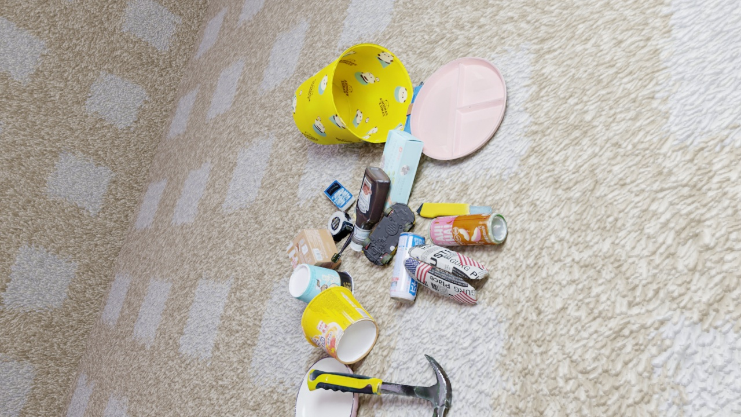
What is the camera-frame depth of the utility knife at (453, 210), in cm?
105.4
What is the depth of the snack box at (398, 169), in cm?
116.4
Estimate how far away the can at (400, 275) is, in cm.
106.9
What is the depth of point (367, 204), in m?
1.153
